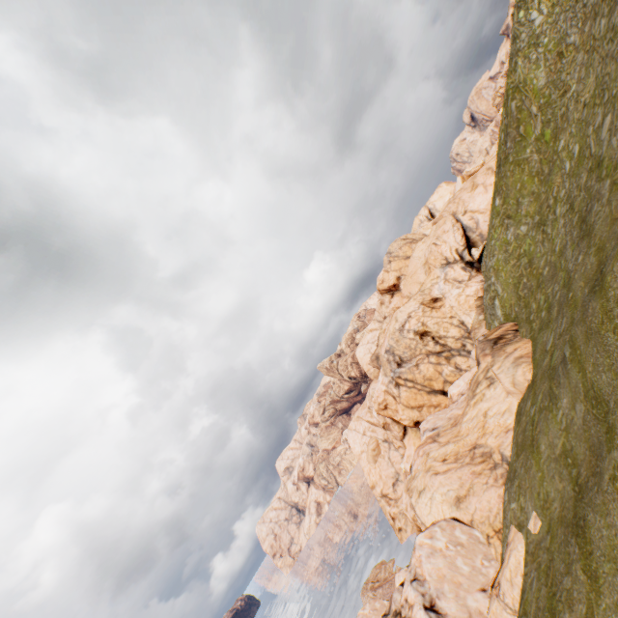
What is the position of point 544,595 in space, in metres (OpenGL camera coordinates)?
(9.32, -11.34, -12.24)

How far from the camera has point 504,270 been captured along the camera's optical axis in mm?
33969

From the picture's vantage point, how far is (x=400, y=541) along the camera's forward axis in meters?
61.1

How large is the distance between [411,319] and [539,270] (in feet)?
78.1

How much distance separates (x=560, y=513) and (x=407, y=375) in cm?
3658

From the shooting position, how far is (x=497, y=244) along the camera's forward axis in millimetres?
35906

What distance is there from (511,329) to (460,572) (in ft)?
69.7

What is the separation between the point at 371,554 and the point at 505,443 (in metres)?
68.1

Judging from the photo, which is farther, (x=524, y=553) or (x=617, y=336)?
(x=524, y=553)

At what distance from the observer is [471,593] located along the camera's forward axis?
1692cm

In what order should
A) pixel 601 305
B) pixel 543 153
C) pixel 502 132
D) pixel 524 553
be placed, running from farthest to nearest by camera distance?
pixel 502 132
pixel 543 153
pixel 524 553
pixel 601 305

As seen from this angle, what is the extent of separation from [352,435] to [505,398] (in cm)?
5674

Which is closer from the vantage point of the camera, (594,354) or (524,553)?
(594,354)

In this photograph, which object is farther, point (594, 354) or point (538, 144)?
point (538, 144)

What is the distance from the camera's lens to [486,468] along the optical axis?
22812mm

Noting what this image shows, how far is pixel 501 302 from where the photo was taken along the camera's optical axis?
34125 mm

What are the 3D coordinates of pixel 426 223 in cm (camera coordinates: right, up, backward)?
(2969, 2162, -7819)

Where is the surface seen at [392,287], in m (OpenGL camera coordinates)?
(19.45, 5.06, -71.94)

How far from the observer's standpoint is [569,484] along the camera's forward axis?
12594 millimetres

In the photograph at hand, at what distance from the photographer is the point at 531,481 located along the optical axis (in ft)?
53.8

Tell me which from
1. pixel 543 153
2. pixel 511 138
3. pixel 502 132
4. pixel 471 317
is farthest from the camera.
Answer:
pixel 471 317

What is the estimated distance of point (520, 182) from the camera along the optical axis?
3219 centimetres

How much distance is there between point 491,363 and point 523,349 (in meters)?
2.83
